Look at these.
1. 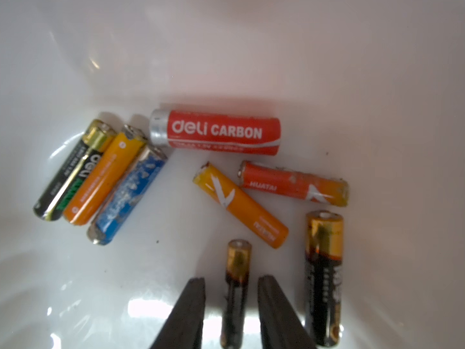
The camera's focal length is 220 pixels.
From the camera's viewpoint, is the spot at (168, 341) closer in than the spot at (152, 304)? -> yes
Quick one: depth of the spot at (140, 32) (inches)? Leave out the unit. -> 3.3
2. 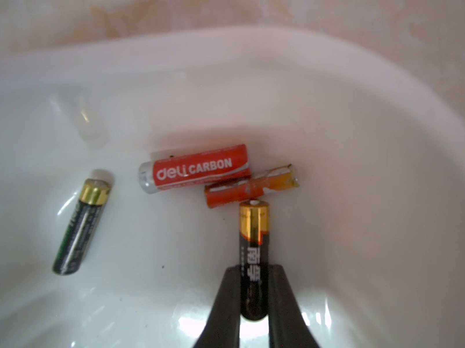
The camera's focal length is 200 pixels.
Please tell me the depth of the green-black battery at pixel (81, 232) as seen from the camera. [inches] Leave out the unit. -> 3.9
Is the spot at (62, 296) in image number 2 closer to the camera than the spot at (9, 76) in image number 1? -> no
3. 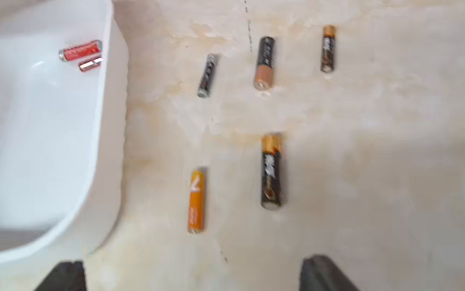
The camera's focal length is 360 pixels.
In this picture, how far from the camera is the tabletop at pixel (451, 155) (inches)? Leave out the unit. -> 10.4
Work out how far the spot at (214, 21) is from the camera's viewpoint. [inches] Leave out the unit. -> 14.6
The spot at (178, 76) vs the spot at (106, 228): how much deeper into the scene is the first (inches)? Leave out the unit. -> 3.0
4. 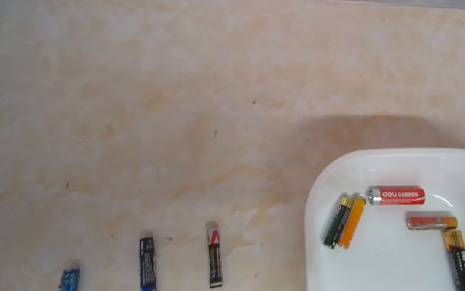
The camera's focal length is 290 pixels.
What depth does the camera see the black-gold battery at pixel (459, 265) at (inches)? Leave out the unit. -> 7.9
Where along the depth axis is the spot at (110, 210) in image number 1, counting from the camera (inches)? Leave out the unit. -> 3.4
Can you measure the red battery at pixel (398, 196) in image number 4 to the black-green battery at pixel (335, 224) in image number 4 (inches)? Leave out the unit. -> 2.4
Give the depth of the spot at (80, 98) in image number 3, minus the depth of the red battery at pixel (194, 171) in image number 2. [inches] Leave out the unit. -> 10.4
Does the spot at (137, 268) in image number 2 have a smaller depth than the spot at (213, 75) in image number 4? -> yes
